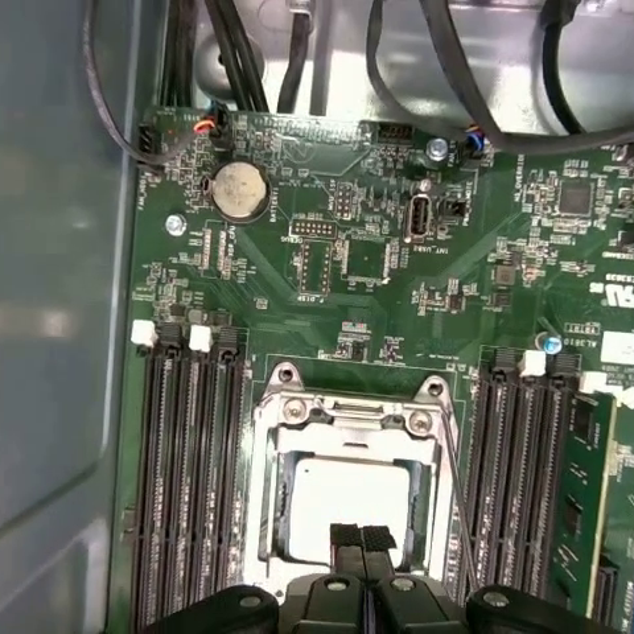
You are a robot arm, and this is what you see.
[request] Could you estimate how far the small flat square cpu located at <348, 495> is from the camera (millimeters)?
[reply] 190 millimeters
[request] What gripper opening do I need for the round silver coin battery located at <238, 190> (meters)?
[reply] 0.020 meters
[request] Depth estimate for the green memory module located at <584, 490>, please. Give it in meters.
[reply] 0.172 meters
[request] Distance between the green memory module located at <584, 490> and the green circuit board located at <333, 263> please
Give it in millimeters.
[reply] 116 millimeters
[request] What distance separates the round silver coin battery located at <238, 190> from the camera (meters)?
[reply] 0.189 meters
